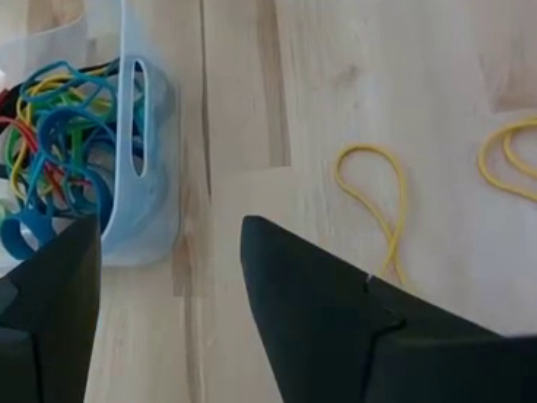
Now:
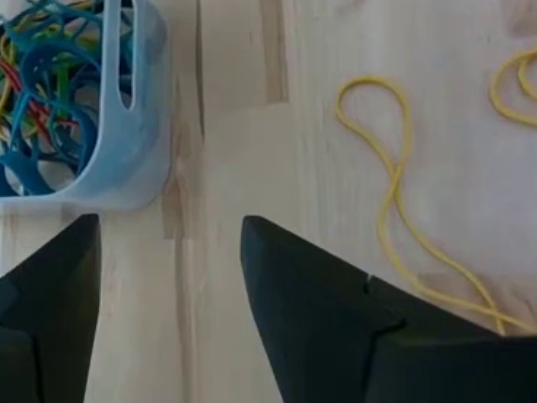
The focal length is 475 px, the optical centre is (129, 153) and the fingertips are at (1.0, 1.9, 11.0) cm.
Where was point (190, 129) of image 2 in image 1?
[198, 190]
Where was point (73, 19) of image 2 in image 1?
[86, 84]
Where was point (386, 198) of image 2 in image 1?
[384, 262]
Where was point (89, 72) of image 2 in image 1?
[102, 135]
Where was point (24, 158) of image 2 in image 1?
[39, 215]
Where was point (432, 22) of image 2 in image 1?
[423, 95]
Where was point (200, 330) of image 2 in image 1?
[209, 387]
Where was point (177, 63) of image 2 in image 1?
[184, 127]
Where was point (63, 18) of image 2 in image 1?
[77, 84]
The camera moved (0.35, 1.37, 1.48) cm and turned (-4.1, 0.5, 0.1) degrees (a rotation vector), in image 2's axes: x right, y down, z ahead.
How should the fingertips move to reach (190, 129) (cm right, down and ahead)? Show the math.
Match in image 1: (198, 190)
Lens distortion: small
With the camera's turn undone = (198, 190) rotated by (4.1, -0.5, -0.1) degrees = (194, 156)
Disparity in y = 156 - 129 = 27 px
Pixels from centre = 156 - 153 = 3 px
Depth = (focal length · move down - pixels from centre · move ahead) / disparity = (475 · 1.37 - 3 · 1.48) / 27 = (650.75 - 4.44) / 27 = 646.31 / 27 = 23.9 cm
Right of the camera = (x - centre x) · depth / focal length = (190 - 129) · 23.9 / 475 = 3.1 cm
Down from the camera = (y - centre y) · depth / focal length = (129 - 153) · 23.9 / 475 = -1.2 cm
Offset = (right, down, depth) - fingertips = (3.1, -1.2, 23.9) - (1.0, 1.9, 11.0) = (2.1, -3.1, 12.9) cm
Would the fingertips close on that exact spot? no
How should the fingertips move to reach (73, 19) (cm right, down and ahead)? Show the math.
Match in image 1: (86, 84)
Lens distortion: small
With the camera's turn undone = (86, 84) rotated by (4.1, -0.5, -0.1) degrees = (81, 49)
Disparity in y = 49 - 19 = 30 px
Pixels from centre = 49 - 153 = -104 px
Depth = (focal length · move down - pixels from centre · move ahead) / disparity = (475 · 1.37 - (-104) · 1.48) / 30 = (650.75 - (-153.92)) / 30 = 804.67 / 30 = 26.8 cm
Right of the camera = (x - centre x) · depth / focal length = (73 - 129) · 26.8 / 475 = -3.2 cm
Down from the camera = (y - centre y) · depth / focal length = (19 - 153) · 26.8 / 475 = -7.6 cm
Offset = (right, down, depth) - fingertips = (-3.2, -7.6, 26.8) - (1.0, 1.9, 11.0) = (-4.2, -9.5, 15.8) cm
Would the fingertips close on that exact spot? no
